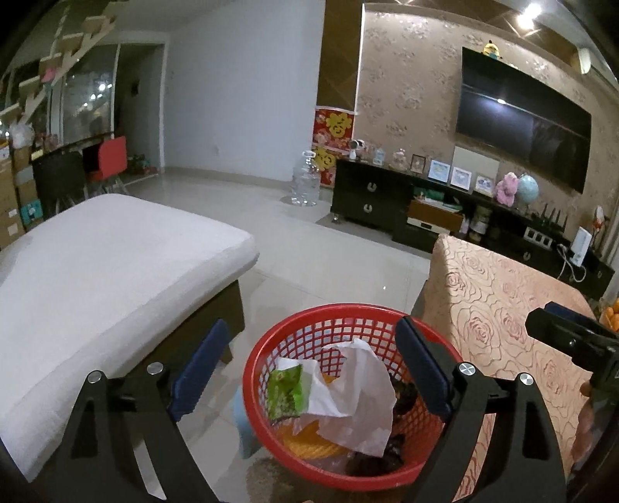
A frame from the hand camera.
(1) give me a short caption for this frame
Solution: Gripper over a basket of trash at home
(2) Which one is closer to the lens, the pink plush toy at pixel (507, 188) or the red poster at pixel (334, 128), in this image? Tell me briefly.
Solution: The pink plush toy is in front.
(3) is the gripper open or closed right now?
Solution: open
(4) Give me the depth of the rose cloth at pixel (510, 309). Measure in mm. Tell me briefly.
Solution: The depth is 365 mm.
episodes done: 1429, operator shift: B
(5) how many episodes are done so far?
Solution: 1429 episodes
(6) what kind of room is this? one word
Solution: Living room
